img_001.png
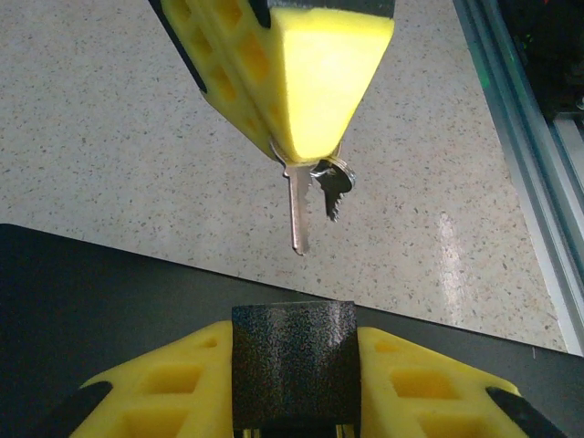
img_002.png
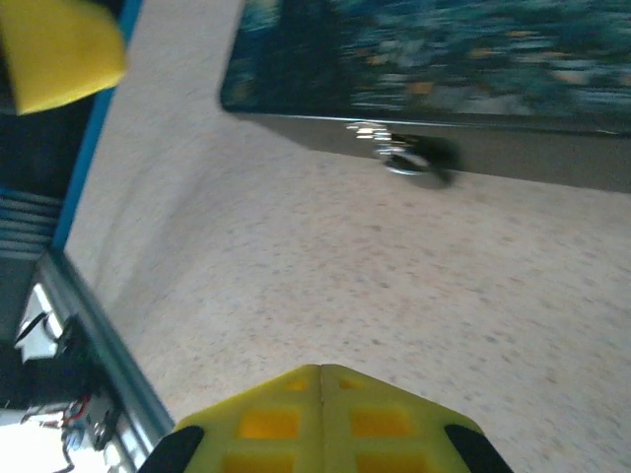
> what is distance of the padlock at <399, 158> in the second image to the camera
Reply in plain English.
That's 210 millimetres.
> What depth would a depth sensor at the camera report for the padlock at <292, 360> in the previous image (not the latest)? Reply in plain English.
Maybe 83 millimetres.
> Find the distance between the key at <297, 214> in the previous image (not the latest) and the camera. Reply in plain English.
Close to 90 millimetres.
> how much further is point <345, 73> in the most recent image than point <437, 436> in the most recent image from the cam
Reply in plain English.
123 millimetres behind.
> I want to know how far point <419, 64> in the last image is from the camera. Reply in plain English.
Approximately 158 millimetres.
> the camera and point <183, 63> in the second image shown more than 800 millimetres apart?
nope
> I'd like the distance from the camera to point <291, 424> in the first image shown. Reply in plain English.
Around 78 millimetres.
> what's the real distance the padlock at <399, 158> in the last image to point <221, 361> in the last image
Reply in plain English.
About 240 millimetres.
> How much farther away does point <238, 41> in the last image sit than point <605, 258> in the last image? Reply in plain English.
Roughly 64 millimetres farther from the camera.
